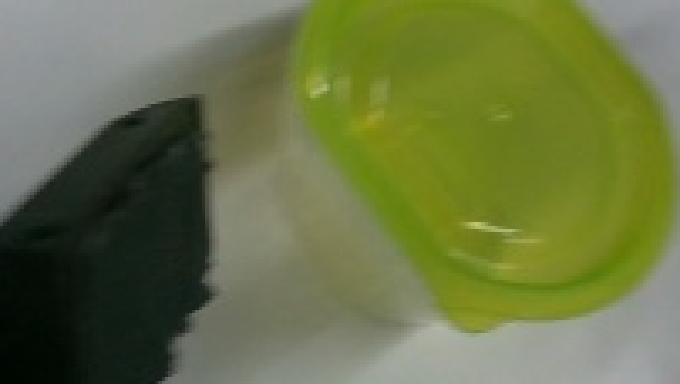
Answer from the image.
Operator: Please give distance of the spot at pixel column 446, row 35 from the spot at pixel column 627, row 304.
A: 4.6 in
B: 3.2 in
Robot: A
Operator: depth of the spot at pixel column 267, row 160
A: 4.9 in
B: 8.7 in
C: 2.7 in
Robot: B
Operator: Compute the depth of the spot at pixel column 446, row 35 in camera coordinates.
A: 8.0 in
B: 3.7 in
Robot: A
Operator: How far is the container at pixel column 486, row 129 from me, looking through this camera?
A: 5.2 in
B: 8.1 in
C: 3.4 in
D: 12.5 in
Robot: B
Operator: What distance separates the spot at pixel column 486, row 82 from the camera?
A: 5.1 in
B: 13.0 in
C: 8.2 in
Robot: C
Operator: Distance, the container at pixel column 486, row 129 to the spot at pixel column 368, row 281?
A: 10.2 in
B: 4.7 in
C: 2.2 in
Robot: C
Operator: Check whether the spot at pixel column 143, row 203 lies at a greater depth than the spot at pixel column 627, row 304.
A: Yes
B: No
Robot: B
